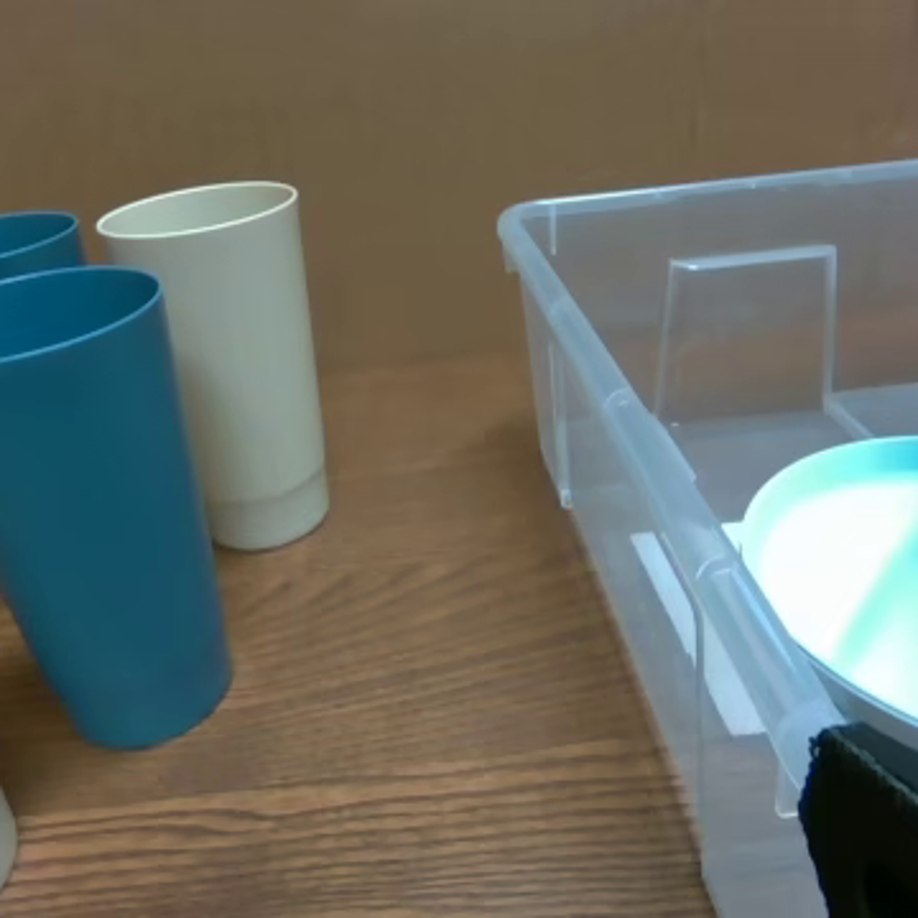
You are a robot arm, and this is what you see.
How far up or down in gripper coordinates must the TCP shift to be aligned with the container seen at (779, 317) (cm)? down: 5.4
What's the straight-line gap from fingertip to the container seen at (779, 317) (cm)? 42.0
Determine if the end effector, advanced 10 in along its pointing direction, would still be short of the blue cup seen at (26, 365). No
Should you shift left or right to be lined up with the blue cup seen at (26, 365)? left
